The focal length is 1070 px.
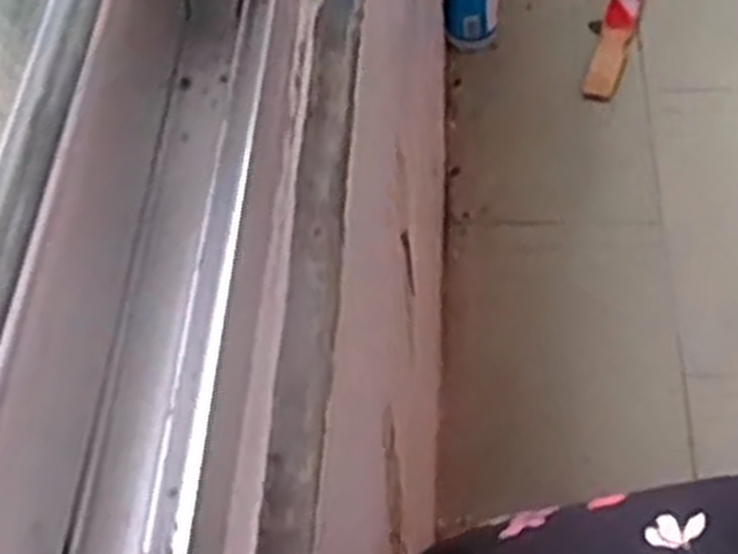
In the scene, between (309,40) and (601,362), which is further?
(601,362)

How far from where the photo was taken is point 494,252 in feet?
3.703

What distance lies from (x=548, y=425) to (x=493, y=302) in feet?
0.488

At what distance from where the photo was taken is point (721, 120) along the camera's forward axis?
1.232 meters

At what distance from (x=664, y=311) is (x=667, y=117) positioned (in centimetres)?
27.6

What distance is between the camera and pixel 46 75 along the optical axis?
330 mm

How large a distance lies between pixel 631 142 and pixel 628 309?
0.233m

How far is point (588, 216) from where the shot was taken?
1.153 m

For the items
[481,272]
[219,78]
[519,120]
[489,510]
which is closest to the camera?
[219,78]

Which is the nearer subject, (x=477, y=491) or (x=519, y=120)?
(x=477, y=491)

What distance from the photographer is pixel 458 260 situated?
1128mm

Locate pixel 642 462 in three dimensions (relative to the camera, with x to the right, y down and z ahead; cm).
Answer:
(26.0, 17.7, 98.9)

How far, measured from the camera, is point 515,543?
0.460 m

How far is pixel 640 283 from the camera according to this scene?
1100 millimetres

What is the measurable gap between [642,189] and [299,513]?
903mm

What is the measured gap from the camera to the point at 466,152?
3.975 ft

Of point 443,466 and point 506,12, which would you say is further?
point 506,12

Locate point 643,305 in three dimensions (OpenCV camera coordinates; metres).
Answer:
(0.285, 0.029, 1.081)

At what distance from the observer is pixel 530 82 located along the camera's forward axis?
50.13 inches

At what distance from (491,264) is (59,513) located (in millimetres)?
825

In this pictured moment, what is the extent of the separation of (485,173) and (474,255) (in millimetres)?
114

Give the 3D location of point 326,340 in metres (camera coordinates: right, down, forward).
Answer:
(-0.014, 0.022, 0.383)

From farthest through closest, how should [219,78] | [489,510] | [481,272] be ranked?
[481,272] > [489,510] > [219,78]
